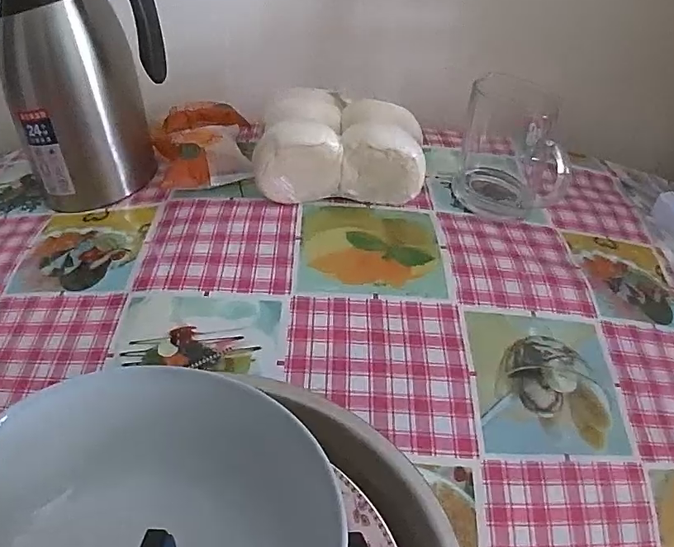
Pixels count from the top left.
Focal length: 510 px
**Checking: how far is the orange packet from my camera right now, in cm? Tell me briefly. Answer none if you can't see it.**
Depth: 45 cm.

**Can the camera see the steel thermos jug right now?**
Yes

